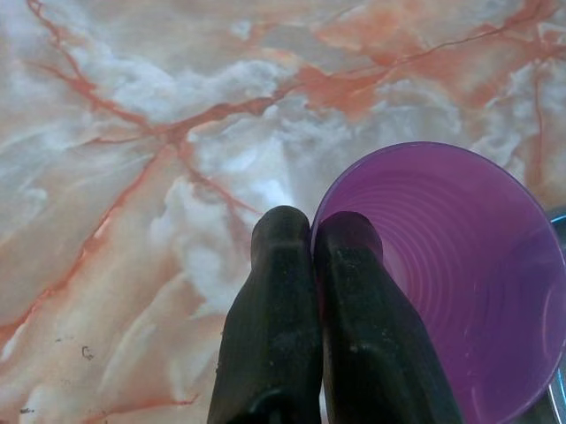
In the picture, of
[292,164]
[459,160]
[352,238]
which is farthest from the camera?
[292,164]

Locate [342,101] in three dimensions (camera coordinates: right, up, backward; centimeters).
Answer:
(4.1, 8.0, -25.9)

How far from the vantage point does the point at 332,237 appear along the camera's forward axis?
8.3cm

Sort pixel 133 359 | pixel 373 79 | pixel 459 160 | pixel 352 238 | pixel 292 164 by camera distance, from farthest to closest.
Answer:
1. pixel 373 79
2. pixel 292 164
3. pixel 133 359
4. pixel 459 160
5. pixel 352 238

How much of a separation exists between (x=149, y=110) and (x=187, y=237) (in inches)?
3.94

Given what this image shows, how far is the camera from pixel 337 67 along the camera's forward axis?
0.274 m

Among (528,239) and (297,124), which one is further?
(297,124)

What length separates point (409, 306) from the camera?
0.213 feet

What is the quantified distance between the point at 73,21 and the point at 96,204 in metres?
0.171

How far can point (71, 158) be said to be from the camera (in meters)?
0.226

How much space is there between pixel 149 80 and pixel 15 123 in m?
0.091

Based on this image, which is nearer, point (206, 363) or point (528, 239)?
point (528, 239)

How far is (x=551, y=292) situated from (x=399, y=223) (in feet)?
0.179

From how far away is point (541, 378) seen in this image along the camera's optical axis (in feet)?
0.284

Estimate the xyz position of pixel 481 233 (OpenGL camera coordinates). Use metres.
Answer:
(0.063, -0.007, -0.115)

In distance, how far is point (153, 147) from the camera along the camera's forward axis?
232mm

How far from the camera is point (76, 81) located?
10.03 inches

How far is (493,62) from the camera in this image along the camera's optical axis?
0.287m

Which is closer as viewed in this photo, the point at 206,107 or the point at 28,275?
the point at 28,275

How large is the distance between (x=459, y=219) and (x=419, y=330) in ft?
0.233

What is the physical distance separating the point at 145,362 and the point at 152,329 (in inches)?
0.63

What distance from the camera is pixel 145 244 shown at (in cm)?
20.3

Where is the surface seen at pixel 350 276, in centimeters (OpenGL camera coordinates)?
(1.2, -1.2, -6.8)
